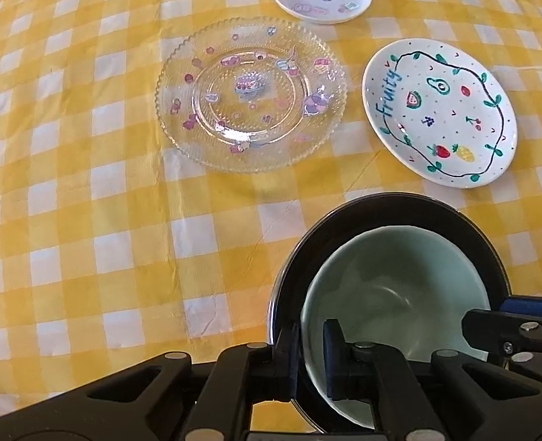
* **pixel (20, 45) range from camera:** 310 millimeters
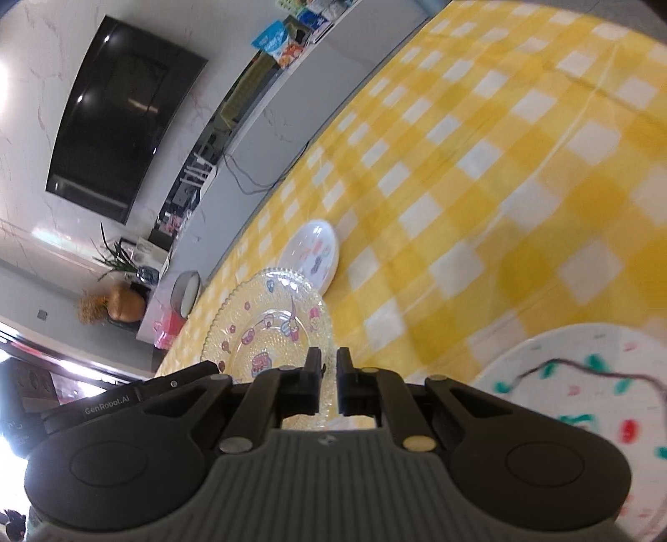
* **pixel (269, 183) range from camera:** 1673 millimeters
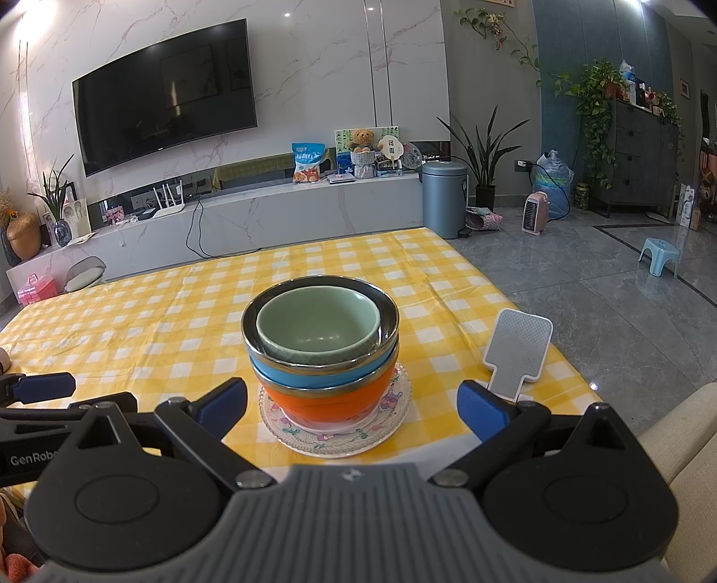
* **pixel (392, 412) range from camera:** 296 millimeters
